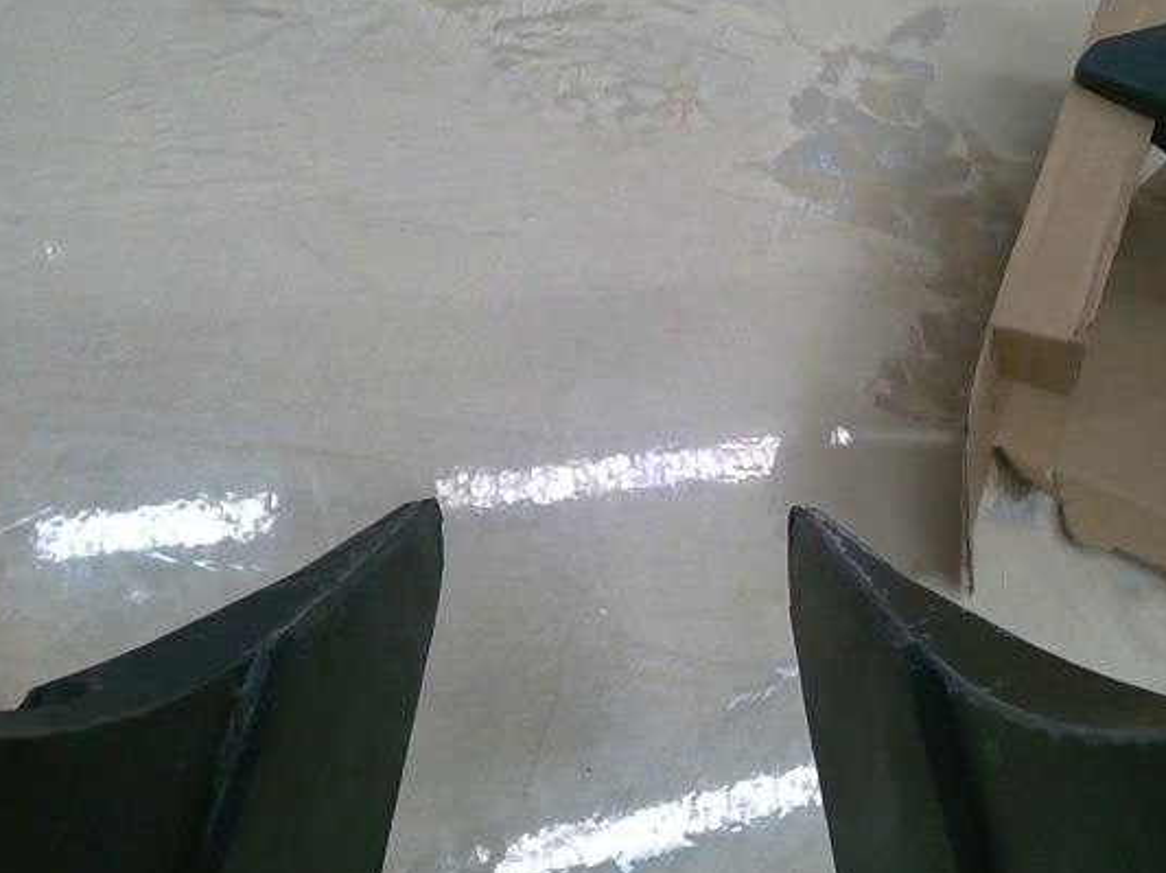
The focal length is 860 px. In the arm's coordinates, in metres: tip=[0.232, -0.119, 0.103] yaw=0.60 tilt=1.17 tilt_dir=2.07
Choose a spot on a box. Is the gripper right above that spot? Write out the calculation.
Box: at (1158, 383)
Going straight down, the gripper lands at: (541, 578)
Gap right in the picture ≈ 0.227 m
Gap up in the picture ≈ 0.077 m
Picture right, in the arm's axes = (cos(yaw), sin(yaw)) = (cos(0.60), sin(0.60)) = (0.825, 0.565)
Picture up, in the arm's axes = (-sin(yaw), cos(yaw)) = (-0.565, 0.825)
Move = gap right · picture right + gap up · picture up = 0.227 · (0.825, 0.565) + 0.077 · (-0.565, 0.825) = (0.144, 0.192) m
Target = tip + move = (0.232, -0.119) + (0.144, 0.192) = (0.376, 0.073) m
Distance to move = √(0.144² + 0.192²) = 0.240 m
Lined up (within 0.02 m)? 0.240 ≥ 0.02, so no
